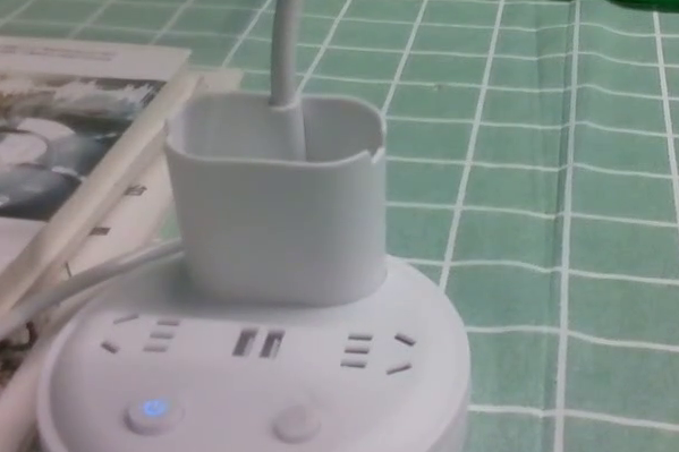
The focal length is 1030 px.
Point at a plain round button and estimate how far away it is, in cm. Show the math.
Position in the image: (151, 416)
Edge pixels: (126, 416), (181, 416)
Span in the image = 181 - 126 = 55 px
Real span ≈ 1.6 cm
Distance = focal length · real span / span in the image = 1030 · 1.6 / 55 = 30.0 cm
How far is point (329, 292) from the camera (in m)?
0.34
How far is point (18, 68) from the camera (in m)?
0.48
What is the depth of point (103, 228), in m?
0.42
